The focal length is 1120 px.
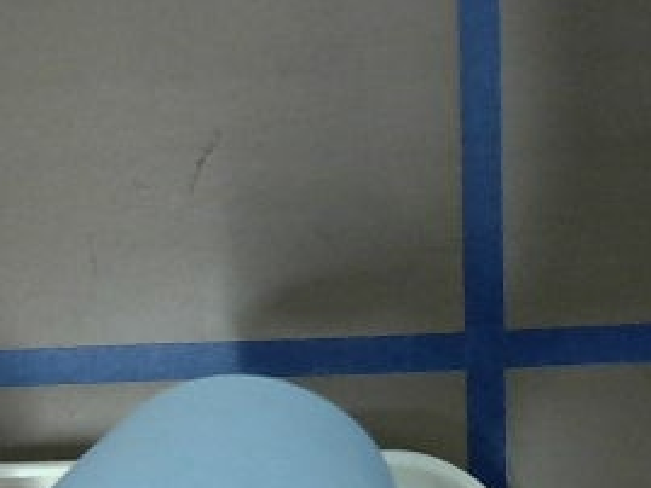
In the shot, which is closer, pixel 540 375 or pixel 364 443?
pixel 364 443

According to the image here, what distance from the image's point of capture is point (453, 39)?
0.30 meters

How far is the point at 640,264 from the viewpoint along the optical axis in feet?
0.98

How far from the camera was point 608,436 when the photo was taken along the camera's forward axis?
0.991 feet

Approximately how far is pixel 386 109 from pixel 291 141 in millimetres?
26

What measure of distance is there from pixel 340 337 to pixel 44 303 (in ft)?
0.27

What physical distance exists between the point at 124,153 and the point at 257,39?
0.153ft

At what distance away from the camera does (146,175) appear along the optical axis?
305 mm

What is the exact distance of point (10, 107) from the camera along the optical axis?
1.013 ft

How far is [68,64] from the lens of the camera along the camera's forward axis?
30.5cm

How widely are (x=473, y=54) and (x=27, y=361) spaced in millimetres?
147

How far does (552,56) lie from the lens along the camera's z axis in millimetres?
299

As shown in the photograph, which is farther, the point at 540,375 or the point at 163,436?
the point at 540,375

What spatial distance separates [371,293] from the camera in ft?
0.99

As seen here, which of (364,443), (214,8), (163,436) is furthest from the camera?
(214,8)

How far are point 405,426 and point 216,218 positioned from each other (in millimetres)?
76

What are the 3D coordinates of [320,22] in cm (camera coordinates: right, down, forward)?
(-0.1, -5.7, 30.0)

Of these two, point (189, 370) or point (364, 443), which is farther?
point (189, 370)

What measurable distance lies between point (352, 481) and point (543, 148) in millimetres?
149

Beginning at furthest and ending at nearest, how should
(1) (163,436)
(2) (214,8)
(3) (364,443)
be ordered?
(2) (214,8), (3) (364,443), (1) (163,436)

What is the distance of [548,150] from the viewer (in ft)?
0.98

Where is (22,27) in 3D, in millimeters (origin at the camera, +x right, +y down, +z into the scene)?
(-80, -57, 307)

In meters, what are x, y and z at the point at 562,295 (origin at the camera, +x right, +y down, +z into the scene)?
(0.064, 0.014, 0.301)
